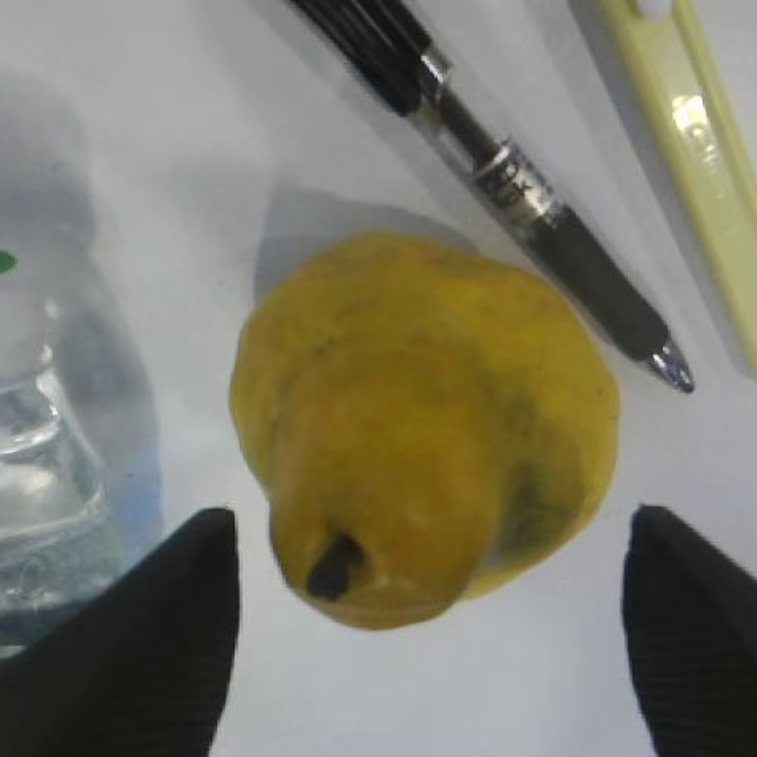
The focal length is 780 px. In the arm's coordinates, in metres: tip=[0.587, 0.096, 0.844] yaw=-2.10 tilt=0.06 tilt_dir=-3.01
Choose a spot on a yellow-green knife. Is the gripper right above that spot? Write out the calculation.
Yellow-green knife: at (660, 39)
Where the gripper would land: (433, 564)
Error right in the image ≈ 0.043 m
Error up in the image ≈ 0.073 m
Image right, in the arm's axes = (cos(yaw), sin(yaw)) = (cos(-2.10), sin(-2.10)) = (-0.505, -0.863)
Image up, in the arm's axes = (-sin(yaw), cos(yaw)) = (0.863, -0.505)
Move = error right × image right + error up × image up = 0.043 × (-0.505, -0.863) + 0.073 × (0.863, -0.505) = (0.041, -0.074) m
Target = tip + move = (0.587, 0.096) + (0.041, -0.074) = (0.628, 0.022) m
Length of the move = √(0.041² + (-0.074)²) = 0.085 m
Lined up (within 0.02 m)? 0.085 ≥ 0.02, so no
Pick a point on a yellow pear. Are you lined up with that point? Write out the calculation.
Yellow pear: at (425, 398)
Where the gripper would land: (433, 564)
Error right in the image ≈ -0.002 m
Error up in the image ≈ 0.027 m
Image right, in the arm's axes = (cos(yaw), sin(yaw)) = (cos(-2.10), sin(-2.10)) = (-0.505, -0.863)
Image up, in the arm's axes = (-sin(yaw), cos(yaw)) = (0.863, -0.505)
Move = error right × image right + error up × image up = -0.002 × (-0.505, -0.863) + 0.027 × (0.863, -0.505) = (0.024, -0.012) m
Target = tip + move = (0.587, 0.096) + (0.024, -0.012) = (0.611, 0.084) m
Length of the move = √(0.024² + (-0.012)²) = 0.027 m
Lined up (within 0.02 m)? 0.027 ≥ 0.02, so no
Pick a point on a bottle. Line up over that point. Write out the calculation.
Bottle: at (13, 543)
Where the gripper would land: (433, 564)
Error right in the image ≈ -0.078 m
Error up in the image ≈ -0.014 m (measured in the arm's xy plane; from this camera angle, the point appears above the landing spot)
Image right, in the arm's axes = (cos(yaw), sin(yaw)) = (cos(-2.10), sin(-2.10)) = (-0.505, -0.863)
Image up, in the arm's axes = (-sin(yaw), cos(yaw)) = (0.863, -0.505)
Move = error right × image right + error up × image up = -0.078 × (-0.505, -0.863) + (-0.014) × (0.863, -0.505) = (0.027, 0.074) m
Target = tip + move = (0.587, 0.096) + (0.027, 0.074) = (0.614, 0.170) m
Length of the move = √(0.027² + 0.074²) = 0.079 m
Already lined up (within 0.02 m)? 0.079 ≥ 0.02, so no
